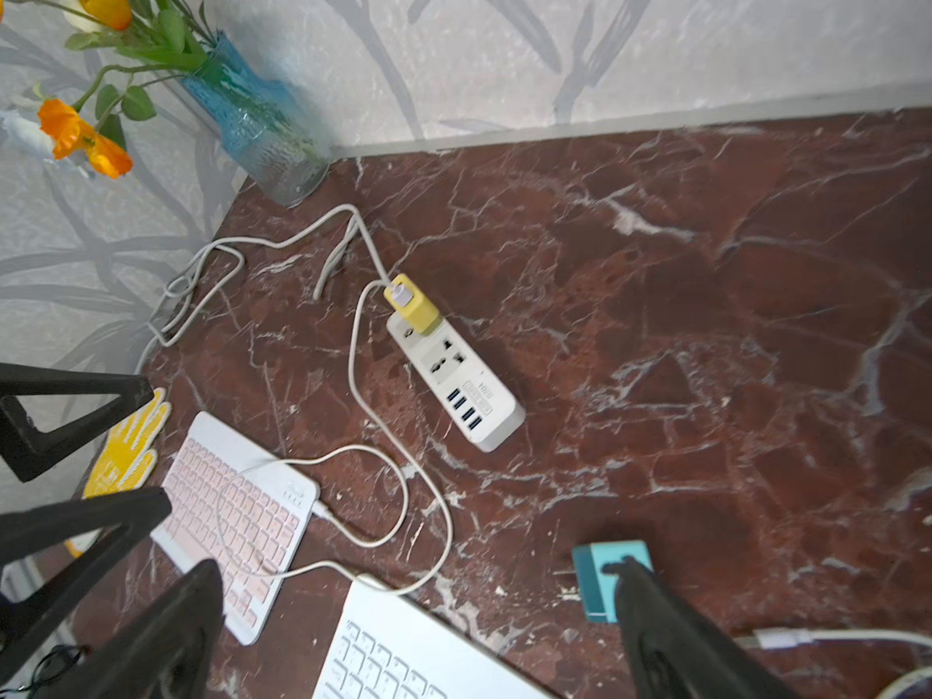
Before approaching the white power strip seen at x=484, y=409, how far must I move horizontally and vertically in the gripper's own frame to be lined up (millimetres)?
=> 54 right, 95 down
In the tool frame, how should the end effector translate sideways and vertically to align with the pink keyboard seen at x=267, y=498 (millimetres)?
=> 162 left, 234 down
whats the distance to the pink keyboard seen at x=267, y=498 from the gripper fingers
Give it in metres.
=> 0.378
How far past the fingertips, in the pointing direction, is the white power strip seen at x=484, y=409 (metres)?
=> 0.206
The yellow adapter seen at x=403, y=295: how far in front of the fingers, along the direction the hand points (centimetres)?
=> 25.4
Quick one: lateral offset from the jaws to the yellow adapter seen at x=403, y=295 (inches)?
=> 0.5 left
